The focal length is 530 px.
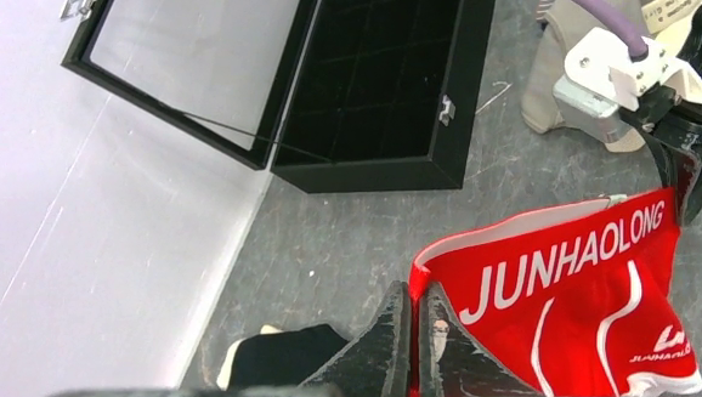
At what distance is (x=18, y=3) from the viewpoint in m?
0.59

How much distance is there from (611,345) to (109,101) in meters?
0.61

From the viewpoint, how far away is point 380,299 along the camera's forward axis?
0.61 m

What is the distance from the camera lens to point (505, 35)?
2.122ft

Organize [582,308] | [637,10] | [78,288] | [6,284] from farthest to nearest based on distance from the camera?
[78,288]
[6,284]
[637,10]
[582,308]

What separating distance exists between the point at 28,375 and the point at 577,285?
2.153ft

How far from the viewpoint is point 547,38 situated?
0.54 metres

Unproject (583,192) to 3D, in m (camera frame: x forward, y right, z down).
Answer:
(0.507, 0.236, -0.007)

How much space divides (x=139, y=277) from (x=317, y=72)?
358 mm

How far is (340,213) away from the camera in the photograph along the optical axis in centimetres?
69.6

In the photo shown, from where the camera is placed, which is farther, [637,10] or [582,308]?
[637,10]

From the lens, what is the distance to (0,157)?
1.963 ft

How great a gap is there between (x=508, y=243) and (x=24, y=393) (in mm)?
671

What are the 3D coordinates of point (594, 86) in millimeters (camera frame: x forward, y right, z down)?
(255, 124, -57)

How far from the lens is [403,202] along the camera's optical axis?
64.1 centimetres

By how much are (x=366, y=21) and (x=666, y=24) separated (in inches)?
15.10

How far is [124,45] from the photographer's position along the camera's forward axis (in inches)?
24.02

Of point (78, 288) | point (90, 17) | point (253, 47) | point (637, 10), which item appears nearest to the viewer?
point (637, 10)

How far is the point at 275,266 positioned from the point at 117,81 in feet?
0.96

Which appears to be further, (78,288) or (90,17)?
(78,288)

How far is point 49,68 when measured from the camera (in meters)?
0.62

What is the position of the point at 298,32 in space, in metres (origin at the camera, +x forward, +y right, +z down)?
(0.767, -0.071, -0.233)

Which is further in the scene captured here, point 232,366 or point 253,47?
point 253,47
